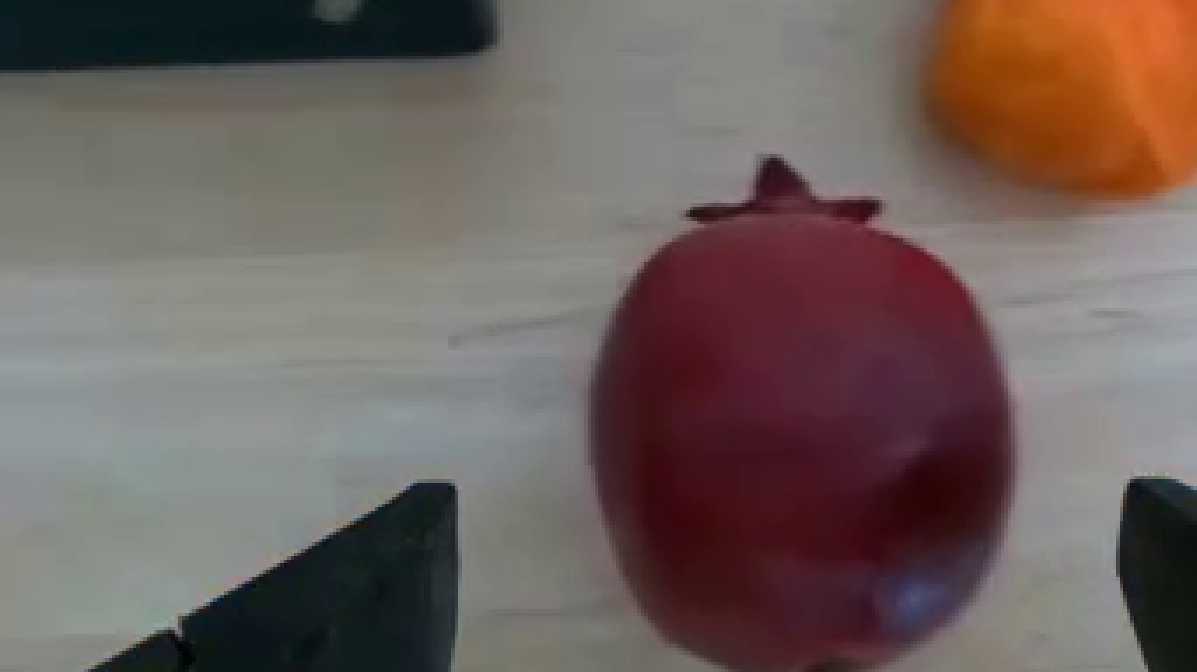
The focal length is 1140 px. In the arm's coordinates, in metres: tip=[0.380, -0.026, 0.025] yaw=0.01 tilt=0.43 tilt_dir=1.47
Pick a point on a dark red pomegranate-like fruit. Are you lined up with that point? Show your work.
Dark red pomegranate-like fruit: at (799, 383)
Going straight down, the gripper lands at: (786, 520)
Error right in the image ≈ 0.000 m
Error up in the image ≈ 0.013 m
Image right, in the arm's axes = (cos(yaw), sin(yaw)) = (cos(0.01), sin(0.01)) = (1.000, 0.010)
Image up, in the arm's axes = (-sin(yaw), cos(yaw)) = (-0.010, 1.000)
Move = error right · image right + error up · image up = 0.000 · (1.000, 0.010) + 0.013 · (-0.010, 1.000) = (0.000, 0.013) m
Target = tip + move = (0.380, -0.026) + (0.000, 0.013) = (0.380, -0.013) m
Distance to move = √(0.000² + 0.013²) = 0.013 m
Lined up (within 0.02 m)? 0.013 < 0.02, so yes
